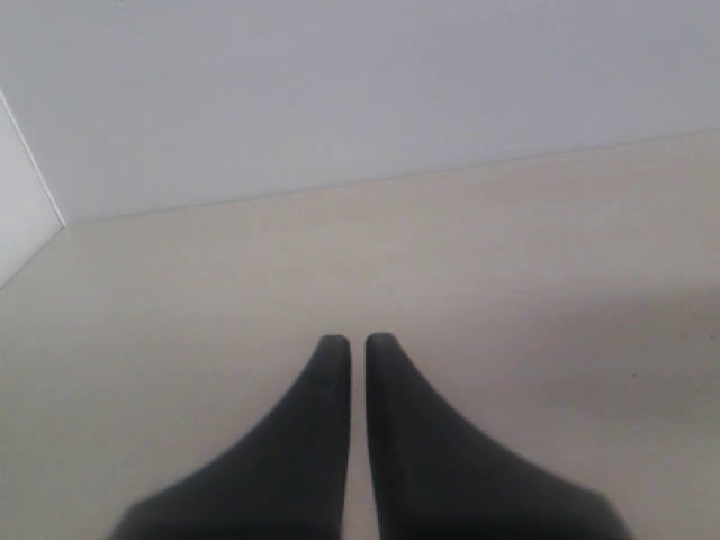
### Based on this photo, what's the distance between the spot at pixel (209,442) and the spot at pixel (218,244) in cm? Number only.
29.3

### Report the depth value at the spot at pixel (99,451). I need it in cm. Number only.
37.6

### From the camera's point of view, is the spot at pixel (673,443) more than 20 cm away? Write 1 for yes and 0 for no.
1

